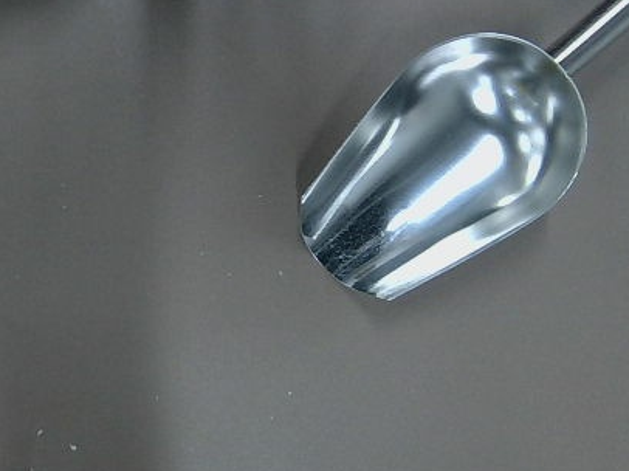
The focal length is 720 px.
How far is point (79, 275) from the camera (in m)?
0.383
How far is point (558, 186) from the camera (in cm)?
34.6
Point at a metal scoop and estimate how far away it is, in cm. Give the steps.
Pixel: (467, 151)
Endpoints: (480, 34), (567, 188)
Size in the image = √((567 - 480)² + (188 - 34)²) = 177 px
True size ≈ 8.5 cm
Distance = focal length · true size / size in the image = 720 · 8.5 / 177 = 34.6 cm
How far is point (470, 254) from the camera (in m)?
0.357
